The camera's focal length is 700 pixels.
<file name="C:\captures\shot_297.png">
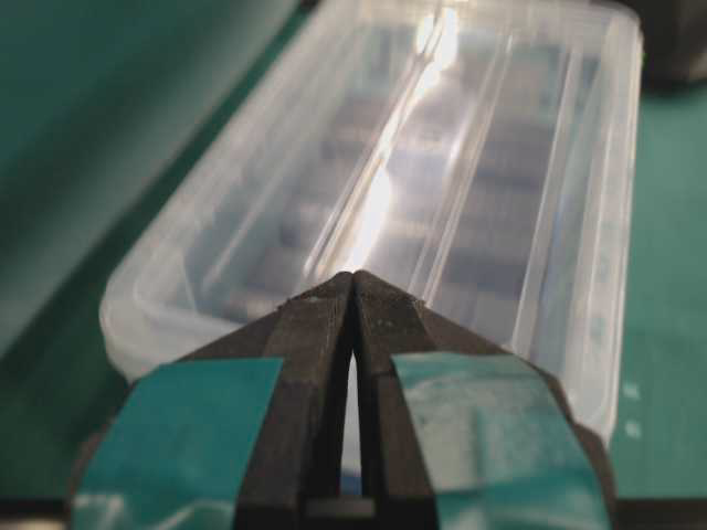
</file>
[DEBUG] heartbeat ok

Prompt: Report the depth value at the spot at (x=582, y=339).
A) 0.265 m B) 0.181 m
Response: A)

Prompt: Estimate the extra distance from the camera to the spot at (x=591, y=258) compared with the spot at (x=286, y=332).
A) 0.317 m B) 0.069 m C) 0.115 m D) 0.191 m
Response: D)

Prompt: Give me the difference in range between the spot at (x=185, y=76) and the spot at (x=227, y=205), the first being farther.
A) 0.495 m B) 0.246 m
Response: B)

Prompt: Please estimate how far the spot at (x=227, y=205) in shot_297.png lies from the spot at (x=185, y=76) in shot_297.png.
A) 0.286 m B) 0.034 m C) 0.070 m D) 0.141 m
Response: A)

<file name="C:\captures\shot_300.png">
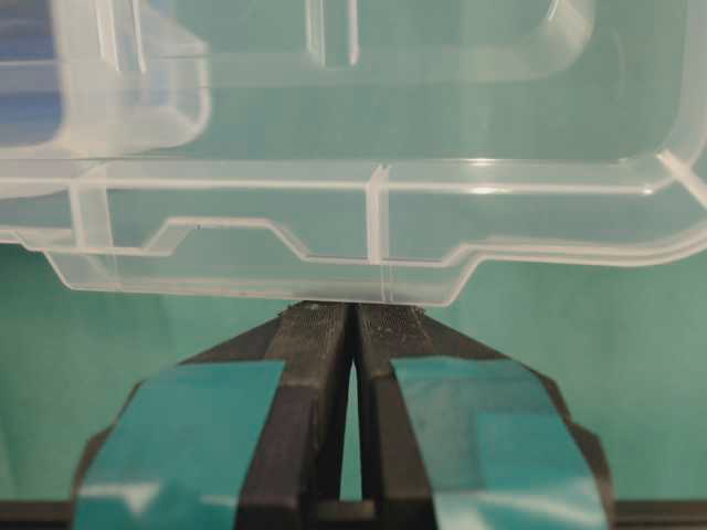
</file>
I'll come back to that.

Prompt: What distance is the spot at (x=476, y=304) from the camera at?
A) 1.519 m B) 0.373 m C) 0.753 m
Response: B)

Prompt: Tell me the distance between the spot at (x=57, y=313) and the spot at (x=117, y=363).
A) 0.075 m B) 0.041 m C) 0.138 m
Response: B)

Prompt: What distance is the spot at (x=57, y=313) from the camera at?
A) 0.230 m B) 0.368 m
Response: B)

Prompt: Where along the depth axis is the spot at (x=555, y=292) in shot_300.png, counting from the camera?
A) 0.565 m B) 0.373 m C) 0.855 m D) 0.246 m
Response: B)

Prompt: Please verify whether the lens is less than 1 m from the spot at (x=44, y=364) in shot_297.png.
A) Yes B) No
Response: A)

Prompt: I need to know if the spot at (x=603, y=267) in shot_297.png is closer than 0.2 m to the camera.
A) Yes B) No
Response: B)

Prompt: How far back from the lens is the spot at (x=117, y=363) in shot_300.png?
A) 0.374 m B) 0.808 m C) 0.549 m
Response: A)

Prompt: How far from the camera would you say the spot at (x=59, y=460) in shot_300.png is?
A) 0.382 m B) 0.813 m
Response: A)

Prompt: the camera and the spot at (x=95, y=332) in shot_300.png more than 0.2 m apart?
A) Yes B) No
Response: A)

